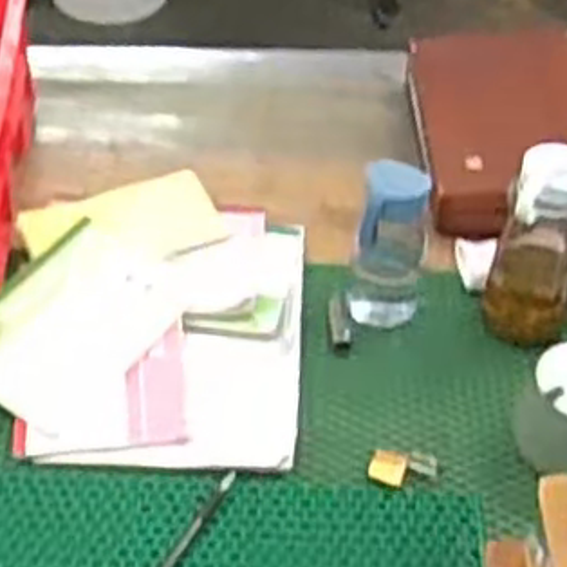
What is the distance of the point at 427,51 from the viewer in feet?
4.232

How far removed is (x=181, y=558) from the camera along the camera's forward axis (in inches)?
32.94

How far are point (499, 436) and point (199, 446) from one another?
0.817ft

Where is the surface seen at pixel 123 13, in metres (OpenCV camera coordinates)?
(-0.348, -0.589, 2.473)

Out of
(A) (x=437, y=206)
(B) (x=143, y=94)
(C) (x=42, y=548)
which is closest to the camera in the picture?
(C) (x=42, y=548)

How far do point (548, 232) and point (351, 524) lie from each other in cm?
32.0

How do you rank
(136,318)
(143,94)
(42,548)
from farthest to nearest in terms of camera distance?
(143,94)
(136,318)
(42,548)

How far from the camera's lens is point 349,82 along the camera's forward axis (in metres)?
1.319

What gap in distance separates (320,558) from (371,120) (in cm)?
59.6

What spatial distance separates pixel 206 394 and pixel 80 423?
104 mm

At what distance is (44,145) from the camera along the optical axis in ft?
3.957

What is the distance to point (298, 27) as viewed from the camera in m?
2.724

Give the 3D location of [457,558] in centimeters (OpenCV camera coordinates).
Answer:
(13.1, 20.7, 84.5)

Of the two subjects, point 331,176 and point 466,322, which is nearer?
point 466,322

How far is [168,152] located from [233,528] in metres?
0.492

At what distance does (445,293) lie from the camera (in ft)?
3.418

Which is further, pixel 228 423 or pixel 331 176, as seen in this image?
pixel 331 176

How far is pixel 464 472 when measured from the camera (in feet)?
2.973

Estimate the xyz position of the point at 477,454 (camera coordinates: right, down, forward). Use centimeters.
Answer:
(15.9, 14.0, 92.0)

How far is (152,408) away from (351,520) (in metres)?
0.185

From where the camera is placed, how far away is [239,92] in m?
1.310

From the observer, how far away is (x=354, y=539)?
85.6cm

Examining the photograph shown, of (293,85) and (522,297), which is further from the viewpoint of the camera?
(293,85)
